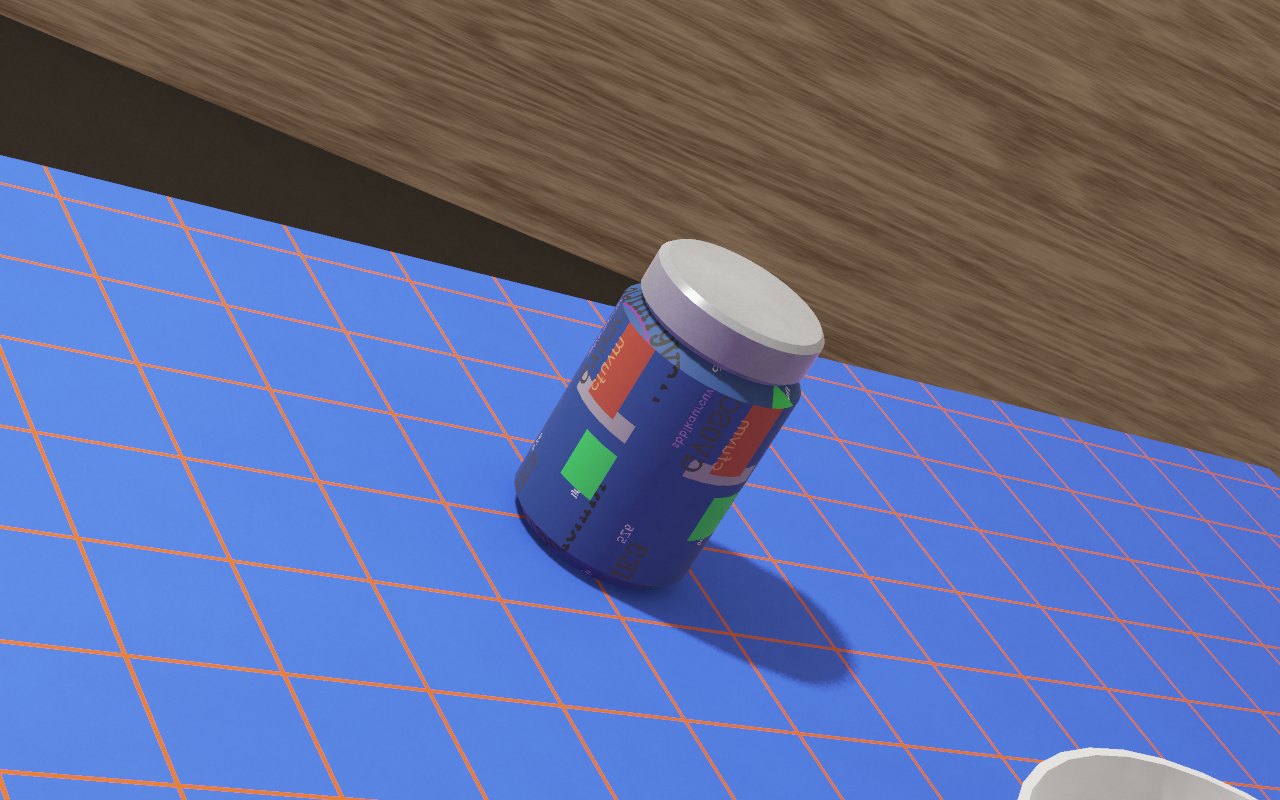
Compare the depth of the spot at (x=341, y=5) and the jar at (x=668, y=415). Which is farther? Use a full sentence.
=> In terms of distance to the camera, between the spot at (x=341, y=5) and the jar at (x=668, y=415) the larger belongs to the spot at (x=341, y=5).
Camera distance of the spot at (x=621, y=522)? Use a full sentence.
=> The spot at (x=621, y=522) appears at a camera distance of 73 cm.
The spot at (x=753, y=231) nearer to the lens than the spot at (x=563, y=528)?
=> no
Does the spot at (x=663, y=498) or the spot at (x=336, y=171) sit farther from the camera? Use a full sentence.
=> Ranking the spot at (x=663, y=498) and the spot at (x=336, y=171) by depth, the farther comes out as the spot at (x=336, y=171).
Is the spot at (x=654, y=250) at less than 800 cm from the camera?
=> yes
